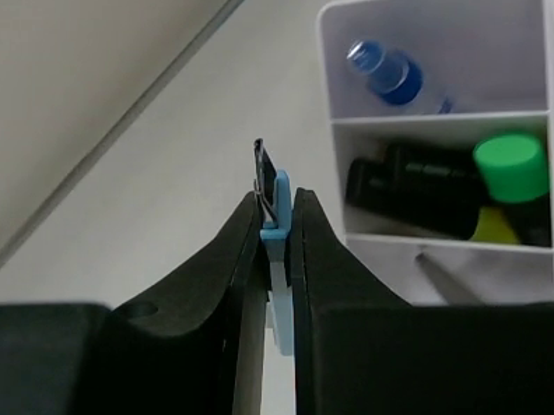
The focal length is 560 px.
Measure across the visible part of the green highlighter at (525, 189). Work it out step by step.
True size ≈ 2.4 cm
Edge pixels: (497, 202), (548, 180)
Size in pixels = √((548 − 497)² + (202 − 180)²) = 56 px
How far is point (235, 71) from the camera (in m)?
0.443
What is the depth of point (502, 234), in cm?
26.2
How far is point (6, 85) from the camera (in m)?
0.420
